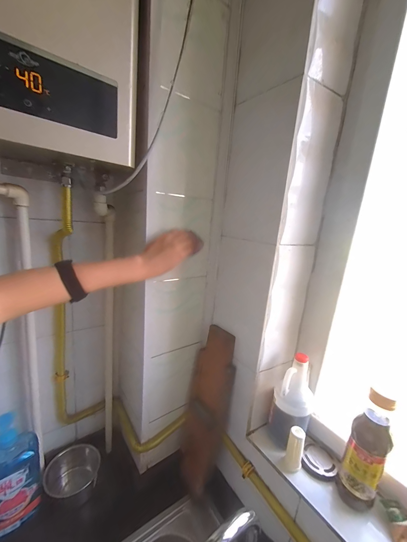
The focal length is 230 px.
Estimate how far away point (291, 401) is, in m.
0.501
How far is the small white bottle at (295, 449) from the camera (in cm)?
48.9
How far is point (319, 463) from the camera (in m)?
0.504
